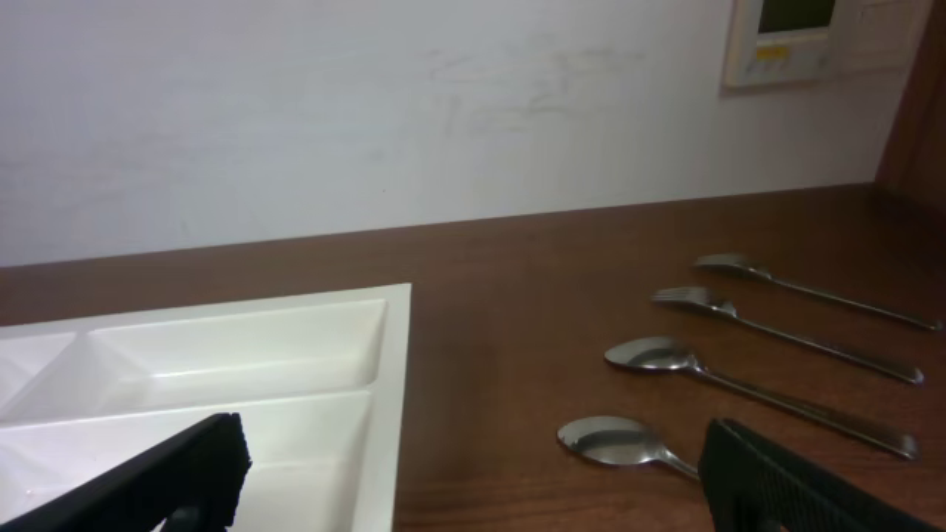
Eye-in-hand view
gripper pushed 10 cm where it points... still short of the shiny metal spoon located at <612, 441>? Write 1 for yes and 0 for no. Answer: 1
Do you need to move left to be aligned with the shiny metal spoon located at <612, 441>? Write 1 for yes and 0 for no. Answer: 0
